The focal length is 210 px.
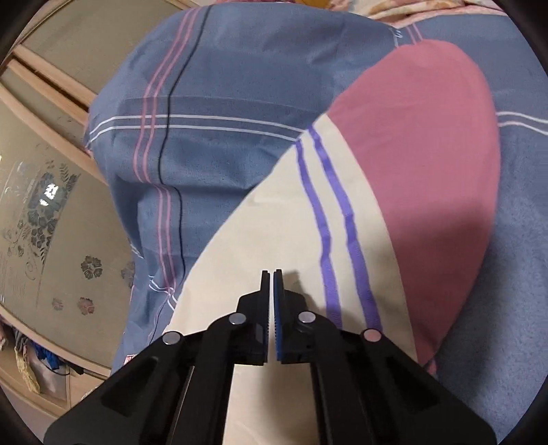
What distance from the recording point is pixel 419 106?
105mm

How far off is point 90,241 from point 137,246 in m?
0.421

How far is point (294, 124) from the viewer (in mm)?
247

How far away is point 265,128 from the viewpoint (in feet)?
0.795

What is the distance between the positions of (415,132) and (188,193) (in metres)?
0.256

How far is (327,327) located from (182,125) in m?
0.255

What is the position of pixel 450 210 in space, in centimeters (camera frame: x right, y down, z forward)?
(9.0, -0.7, 7.8)

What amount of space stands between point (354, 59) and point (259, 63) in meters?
0.143

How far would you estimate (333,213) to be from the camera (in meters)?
0.132

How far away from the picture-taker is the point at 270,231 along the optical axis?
0.519ft

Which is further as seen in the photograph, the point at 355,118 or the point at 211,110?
the point at 211,110

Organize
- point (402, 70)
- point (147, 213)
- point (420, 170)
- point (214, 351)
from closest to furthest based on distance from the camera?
point (214, 351) → point (420, 170) → point (402, 70) → point (147, 213)

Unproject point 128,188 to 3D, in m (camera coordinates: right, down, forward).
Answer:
(-0.212, -0.053, 0.259)

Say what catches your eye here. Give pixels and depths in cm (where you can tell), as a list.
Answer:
- bedsheet (212, 113): 22.7 cm
- jacket (393, 191): 10.4 cm
- wardrobe doors (51, 219)

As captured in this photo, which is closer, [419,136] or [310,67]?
[419,136]

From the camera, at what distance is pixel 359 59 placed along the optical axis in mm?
221

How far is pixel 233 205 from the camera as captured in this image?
0.266m

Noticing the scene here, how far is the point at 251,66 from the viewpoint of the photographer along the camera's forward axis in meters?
0.225
